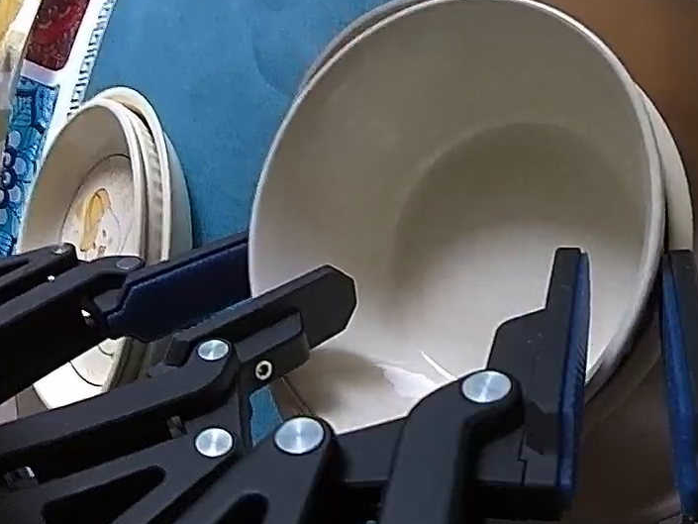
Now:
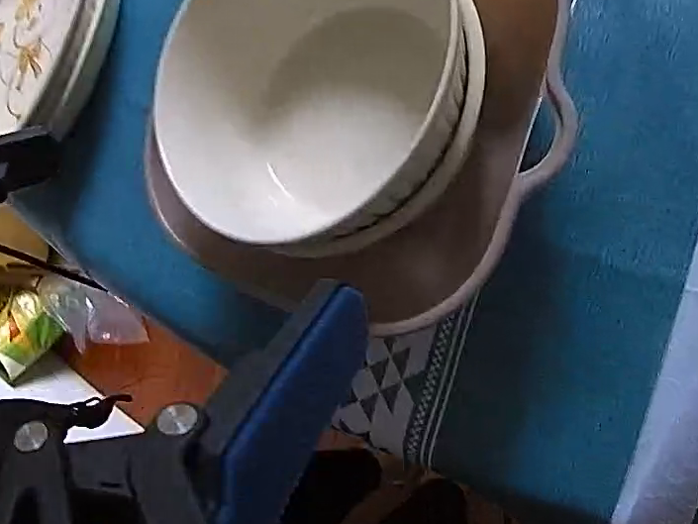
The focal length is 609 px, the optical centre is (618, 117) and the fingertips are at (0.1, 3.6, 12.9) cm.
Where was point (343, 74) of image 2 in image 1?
[478, 219]
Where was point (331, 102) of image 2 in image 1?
[473, 257]
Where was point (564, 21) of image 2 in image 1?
out of view
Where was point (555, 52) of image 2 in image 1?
out of view
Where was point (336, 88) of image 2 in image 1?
[475, 238]
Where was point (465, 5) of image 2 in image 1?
[625, 75]
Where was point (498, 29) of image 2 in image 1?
[668, 100]
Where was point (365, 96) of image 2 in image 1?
[515, 236]
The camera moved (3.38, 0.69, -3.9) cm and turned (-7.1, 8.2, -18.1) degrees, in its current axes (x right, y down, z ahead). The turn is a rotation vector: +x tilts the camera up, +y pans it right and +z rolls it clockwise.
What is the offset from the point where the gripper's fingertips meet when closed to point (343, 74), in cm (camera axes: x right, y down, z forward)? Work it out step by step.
Match in image 1: (478, 219)
Lens distortion: too large to triangulate
Estimated depth: about 21.0 cm
Right of the camera: about -10.3 cm
Down from the camera: about -1.6 cm
From the fingertips = (right, down, depth) - fingertips = (-10.3, -1.6, 21.0) - (0.1, 3.6, 12.9) = (-10.4, -5.2, 8.1) cm
If I closed now, would that point be between the fingertips? no
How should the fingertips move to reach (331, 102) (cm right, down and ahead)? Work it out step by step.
Match in image 1: (473, 257)
Lens distortion: too large to triangulate
Estimated depth: about 20.6 cm
Right of the camera: about -10.6 cm
Down from the camera: about -0.5 cm
From the fingertips = (right, down, depth) - fingertips = (-10.6, -0.5, 20.6) - (0.1, 3.6, 12.9) = (-10.7, -4.1, 7.7) cm
If I closed now, would that point be between the fingertips? no
